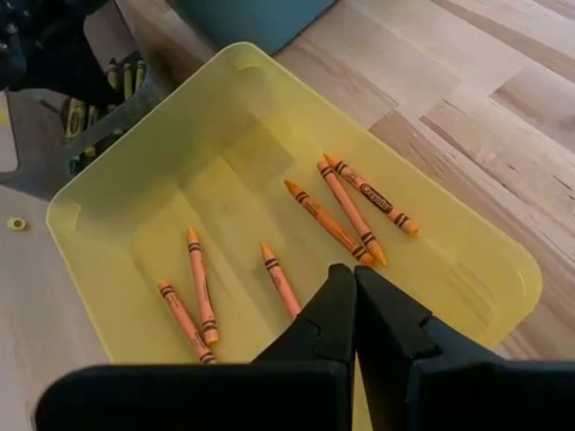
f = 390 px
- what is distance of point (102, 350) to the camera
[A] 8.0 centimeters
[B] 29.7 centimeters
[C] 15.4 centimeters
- B
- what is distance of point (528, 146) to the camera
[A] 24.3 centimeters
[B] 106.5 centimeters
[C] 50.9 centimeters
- A
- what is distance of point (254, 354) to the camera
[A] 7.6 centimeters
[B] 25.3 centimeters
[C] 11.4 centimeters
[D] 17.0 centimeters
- B
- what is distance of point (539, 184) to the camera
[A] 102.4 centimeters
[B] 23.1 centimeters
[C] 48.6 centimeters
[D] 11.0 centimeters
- B
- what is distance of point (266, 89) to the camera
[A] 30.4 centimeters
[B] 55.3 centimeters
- A
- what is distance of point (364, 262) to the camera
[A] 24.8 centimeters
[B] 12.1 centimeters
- A
